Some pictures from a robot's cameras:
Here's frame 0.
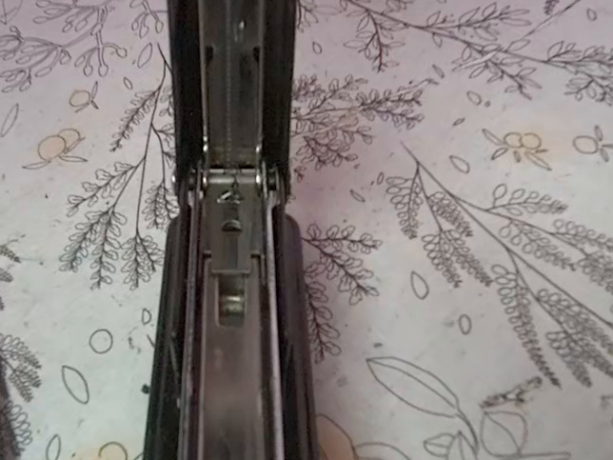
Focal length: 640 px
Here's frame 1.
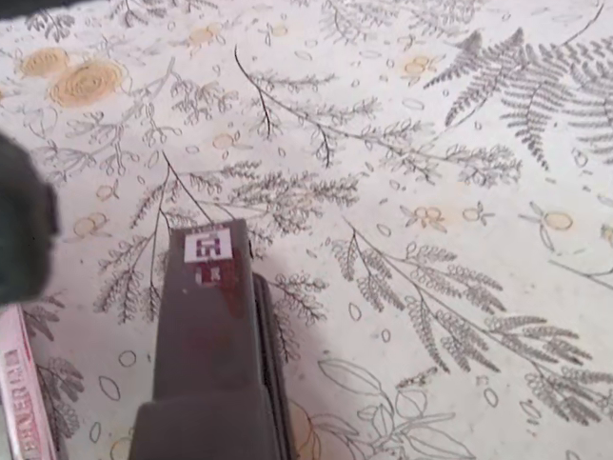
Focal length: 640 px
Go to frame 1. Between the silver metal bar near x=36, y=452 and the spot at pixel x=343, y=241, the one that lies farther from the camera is the spot at pixel x=343, y=241.
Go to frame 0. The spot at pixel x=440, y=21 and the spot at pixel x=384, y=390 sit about 0.118 m from each other.
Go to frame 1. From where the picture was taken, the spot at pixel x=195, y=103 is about 0.305 m away.
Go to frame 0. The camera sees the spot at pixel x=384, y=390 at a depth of 0.134 m.
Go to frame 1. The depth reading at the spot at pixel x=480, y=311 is 0.205 m.
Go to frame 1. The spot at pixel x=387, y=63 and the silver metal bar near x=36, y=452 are 0.222 m apart.
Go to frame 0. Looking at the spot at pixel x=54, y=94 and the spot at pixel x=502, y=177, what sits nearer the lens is the spot at pixel x=502, y=177.
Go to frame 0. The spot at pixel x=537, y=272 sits 0.150 m from the camera.
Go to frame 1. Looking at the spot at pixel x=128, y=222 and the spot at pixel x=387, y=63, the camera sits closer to the spot at pixel x=128, y=222.
